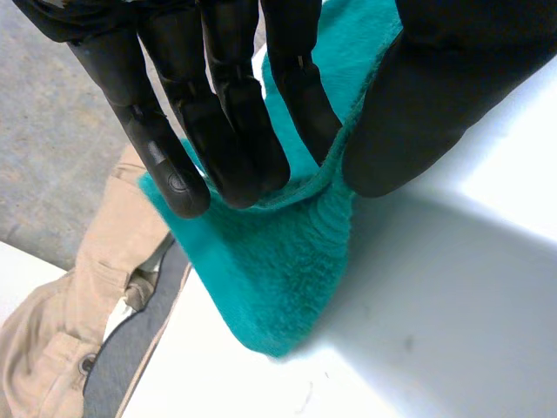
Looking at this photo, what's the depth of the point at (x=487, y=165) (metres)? Looks like 0.153 m.
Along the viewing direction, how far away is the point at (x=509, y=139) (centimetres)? Its depth is about 15.2 cm.
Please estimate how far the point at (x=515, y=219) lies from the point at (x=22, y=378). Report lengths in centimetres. 38.3 cm or so.
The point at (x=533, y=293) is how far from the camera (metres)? That's 0.118 m.
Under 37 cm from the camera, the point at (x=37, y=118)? No.
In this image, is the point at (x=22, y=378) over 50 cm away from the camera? No.
